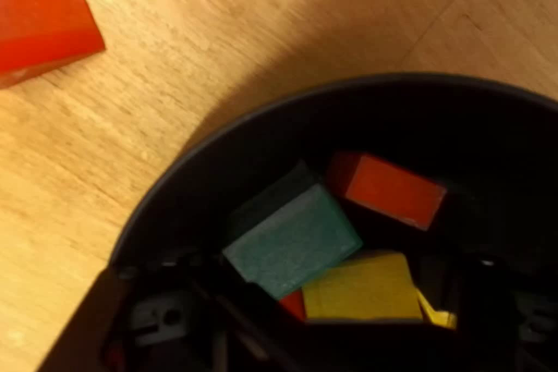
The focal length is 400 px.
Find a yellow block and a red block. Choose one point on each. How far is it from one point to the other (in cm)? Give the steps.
Yellow block: at (361, 288), depth ~ 14.5 cm
Red block: at (394, 190), depth ~ 13.5 cm
Gap in the image plane ~ 3.6 cm
Depth gap = 14.5 - 13.5 = 1.0 cm
Straight-line distance = sqrt(gap in the image plane**2 + depth gap**2) = sqrt(3.6**2 + 1.0**2) = 3.7 cm
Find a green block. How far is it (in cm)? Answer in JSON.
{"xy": [296, 239], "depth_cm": 13.3}
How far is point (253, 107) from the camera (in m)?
0.161
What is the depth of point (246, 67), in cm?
15.5
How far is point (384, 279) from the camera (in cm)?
14.6
